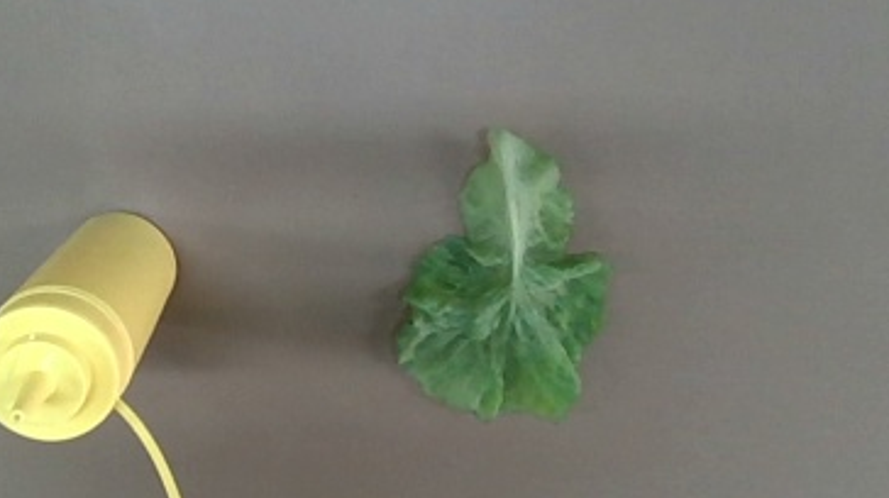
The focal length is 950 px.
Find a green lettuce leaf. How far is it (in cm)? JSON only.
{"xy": [506, 303], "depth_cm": 53.0}
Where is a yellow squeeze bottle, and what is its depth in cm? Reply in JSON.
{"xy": [57, 357], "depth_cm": 38.2}
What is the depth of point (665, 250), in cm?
53.8
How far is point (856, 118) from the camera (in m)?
0.51
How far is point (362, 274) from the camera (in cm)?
54.8
